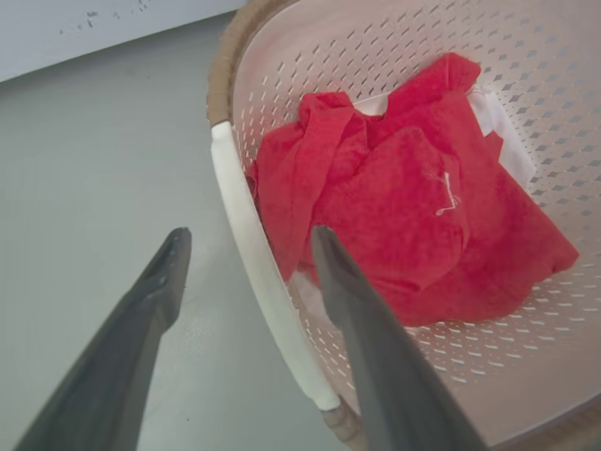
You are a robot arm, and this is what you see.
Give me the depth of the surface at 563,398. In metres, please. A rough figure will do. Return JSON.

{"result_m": 0.17}

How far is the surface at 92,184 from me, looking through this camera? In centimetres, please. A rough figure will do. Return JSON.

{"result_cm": 28}

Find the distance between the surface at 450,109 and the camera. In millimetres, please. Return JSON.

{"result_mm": 274}

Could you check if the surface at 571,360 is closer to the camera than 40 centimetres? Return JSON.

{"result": true}

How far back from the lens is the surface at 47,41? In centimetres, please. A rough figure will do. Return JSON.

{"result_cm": 22}

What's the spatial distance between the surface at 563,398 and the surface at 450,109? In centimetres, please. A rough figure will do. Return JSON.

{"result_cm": 22}

